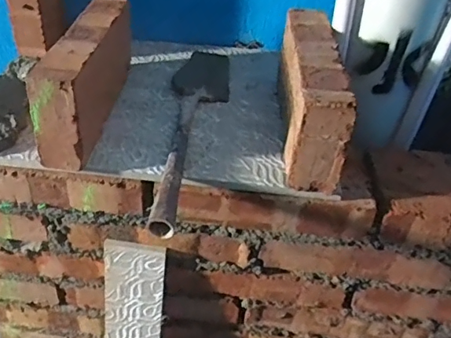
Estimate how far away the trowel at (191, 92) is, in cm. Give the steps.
Edge pixels: (202, 52), (171, 237)
True size ≈ 21.1 cm
Size in the image = √((202 − 171)² + (237 − 52)²) = 188 px
Focal length ≈ 470 px
Distance = focal length × true size ÷ size in the image = 470 × 21.1 ÷ 188 = 52.8 cm
